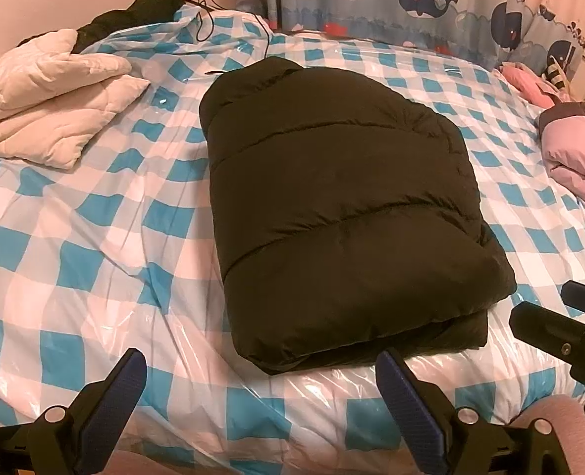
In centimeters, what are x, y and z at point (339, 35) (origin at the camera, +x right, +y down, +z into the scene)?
(20.5, -80.0, 100.5)

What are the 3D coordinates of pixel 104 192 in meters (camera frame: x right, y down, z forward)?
(-0.255, -0.068, 0.358)

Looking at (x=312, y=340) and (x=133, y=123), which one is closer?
(x=312, y=340)

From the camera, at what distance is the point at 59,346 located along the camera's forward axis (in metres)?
0.220

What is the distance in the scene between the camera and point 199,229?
0.352 metres

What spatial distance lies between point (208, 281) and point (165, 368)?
98 mm

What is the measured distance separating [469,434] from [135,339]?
10.70 inches

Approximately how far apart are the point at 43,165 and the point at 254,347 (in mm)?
413

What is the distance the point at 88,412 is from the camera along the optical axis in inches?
2.22

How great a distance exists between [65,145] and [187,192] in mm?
208

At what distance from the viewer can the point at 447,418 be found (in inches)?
2.51

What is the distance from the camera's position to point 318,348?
0.174 m

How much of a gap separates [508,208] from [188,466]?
1.970 ft

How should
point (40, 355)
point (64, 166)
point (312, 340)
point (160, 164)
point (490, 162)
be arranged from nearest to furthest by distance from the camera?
1. point (312, 340)
2. point (40, 355)
3. point (64, 166)
4. point (160, 164)
5. point (490, 162)

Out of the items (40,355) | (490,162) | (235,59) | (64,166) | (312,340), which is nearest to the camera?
(312,340)

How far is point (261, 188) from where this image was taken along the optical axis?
0.224 metres

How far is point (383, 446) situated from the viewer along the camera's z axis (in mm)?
225

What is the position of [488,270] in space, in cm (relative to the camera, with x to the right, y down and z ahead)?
(14.6, 2.0, 19.1)

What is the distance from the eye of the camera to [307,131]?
250mm

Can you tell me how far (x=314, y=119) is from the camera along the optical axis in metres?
0.260

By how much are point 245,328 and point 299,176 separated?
113mm

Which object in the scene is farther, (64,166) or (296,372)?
(64,166)

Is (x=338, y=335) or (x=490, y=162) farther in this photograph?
(x=490, y=162)
